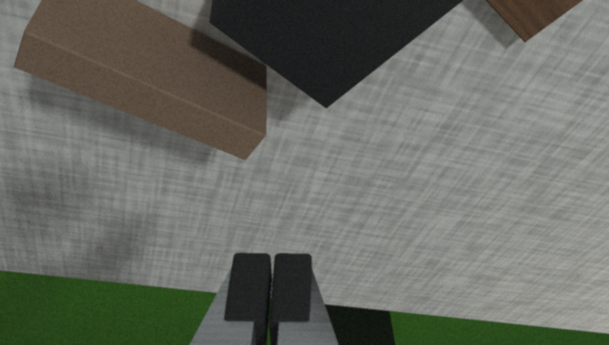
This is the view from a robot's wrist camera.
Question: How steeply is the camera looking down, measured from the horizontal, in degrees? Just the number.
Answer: 42

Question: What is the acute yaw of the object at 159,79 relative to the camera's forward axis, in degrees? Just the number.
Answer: 54

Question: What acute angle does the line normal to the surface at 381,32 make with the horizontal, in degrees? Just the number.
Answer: 90

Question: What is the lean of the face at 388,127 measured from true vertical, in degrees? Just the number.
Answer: 90

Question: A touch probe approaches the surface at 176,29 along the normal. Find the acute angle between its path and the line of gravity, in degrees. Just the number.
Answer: 90

